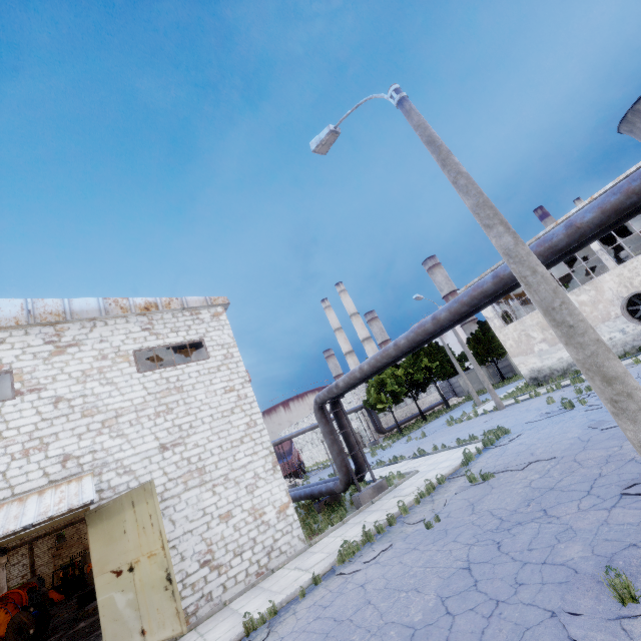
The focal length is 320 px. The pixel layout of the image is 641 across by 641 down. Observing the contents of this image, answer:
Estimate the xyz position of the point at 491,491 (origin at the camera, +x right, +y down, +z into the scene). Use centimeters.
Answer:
(508, 508, 953)

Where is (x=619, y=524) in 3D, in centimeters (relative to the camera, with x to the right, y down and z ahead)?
(518, 353, 555)

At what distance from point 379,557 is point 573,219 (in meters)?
9.54

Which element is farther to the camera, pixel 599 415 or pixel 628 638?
pixel 599 415

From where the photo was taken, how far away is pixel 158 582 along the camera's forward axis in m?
8.71

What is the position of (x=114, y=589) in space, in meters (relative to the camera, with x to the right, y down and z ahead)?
(-5.81, 7.59, 9.05)

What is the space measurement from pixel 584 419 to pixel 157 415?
1638 centimetres

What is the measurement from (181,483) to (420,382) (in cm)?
3507

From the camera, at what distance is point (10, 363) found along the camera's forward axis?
10891 mm

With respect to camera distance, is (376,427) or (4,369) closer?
(4,369)

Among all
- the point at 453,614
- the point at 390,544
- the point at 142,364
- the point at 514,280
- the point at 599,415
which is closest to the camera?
the point at 453,614

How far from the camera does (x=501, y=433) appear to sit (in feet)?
51.3

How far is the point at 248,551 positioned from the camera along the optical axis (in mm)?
11484

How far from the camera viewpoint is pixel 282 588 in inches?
372

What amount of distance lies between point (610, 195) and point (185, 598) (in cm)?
1555

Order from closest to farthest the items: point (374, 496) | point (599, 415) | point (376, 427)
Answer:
point (599, 415) < point (374, 496) < point (376, 427)

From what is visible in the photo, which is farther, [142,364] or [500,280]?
[142,364]

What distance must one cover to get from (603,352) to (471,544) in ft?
17.3

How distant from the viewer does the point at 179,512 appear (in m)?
11.1

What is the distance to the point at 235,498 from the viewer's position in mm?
12117

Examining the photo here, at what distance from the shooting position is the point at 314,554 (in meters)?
11.0

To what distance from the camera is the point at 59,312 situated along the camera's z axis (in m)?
12.1

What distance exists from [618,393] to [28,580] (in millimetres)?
67447
